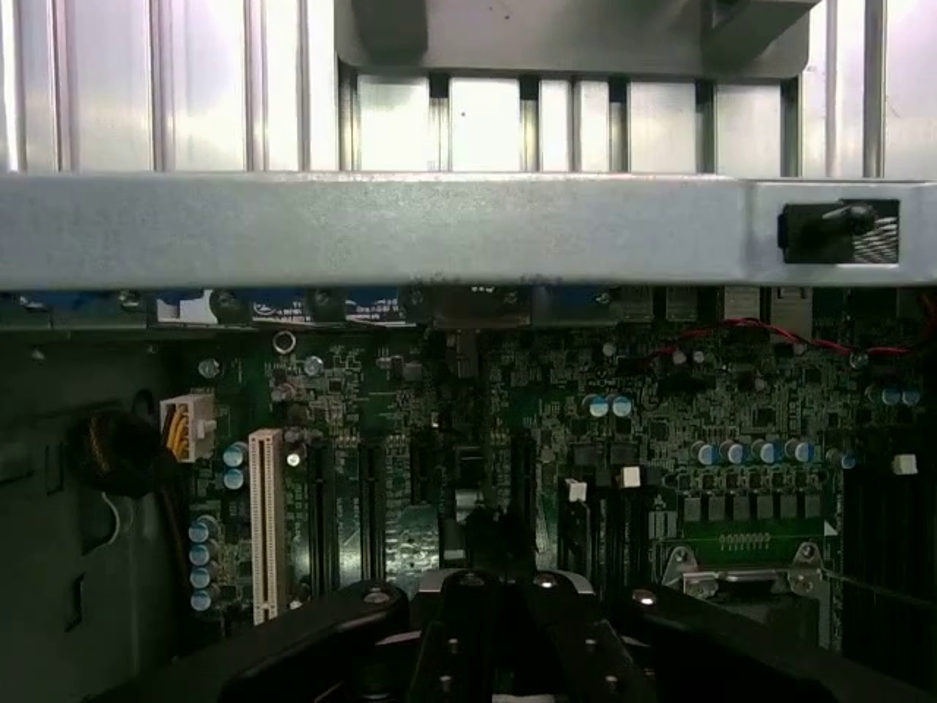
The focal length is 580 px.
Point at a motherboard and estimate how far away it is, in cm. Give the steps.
Pixel: (678, 445)
Edge pixels: (214, 449), (908, 471)
Size in pixels = sqrt((908 - 214)^2 + (471 - 449)^2) = 694 px
Actual size ≈ 27.8 cm
Distance = focal length * actual size / size in pixels = 580 * 27.8 / 694 = 23.2 cm
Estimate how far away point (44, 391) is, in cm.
15.9
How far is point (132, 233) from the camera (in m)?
0.081
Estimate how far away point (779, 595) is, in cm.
24.2
